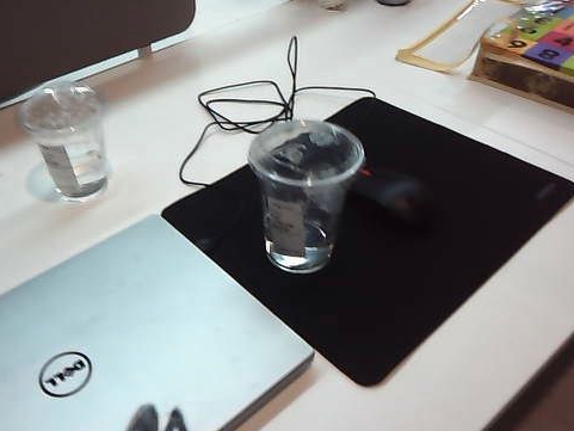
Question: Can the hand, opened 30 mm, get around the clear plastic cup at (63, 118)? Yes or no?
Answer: no

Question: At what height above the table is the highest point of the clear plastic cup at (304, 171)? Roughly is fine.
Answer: It reaches 128 mm.

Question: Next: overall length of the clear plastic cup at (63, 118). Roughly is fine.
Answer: Somewhere around 130 mm.

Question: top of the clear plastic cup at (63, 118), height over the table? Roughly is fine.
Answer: Its top is 109 mm up.

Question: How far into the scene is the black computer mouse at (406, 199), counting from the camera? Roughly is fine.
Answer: The camera is 546 mm from the black computer mouse at (406, 199).

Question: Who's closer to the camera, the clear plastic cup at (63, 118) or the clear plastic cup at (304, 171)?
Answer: Should be the clear plastic cup at (304, 171).

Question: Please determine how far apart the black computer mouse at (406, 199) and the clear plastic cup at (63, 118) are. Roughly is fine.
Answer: It's about 357 mm.

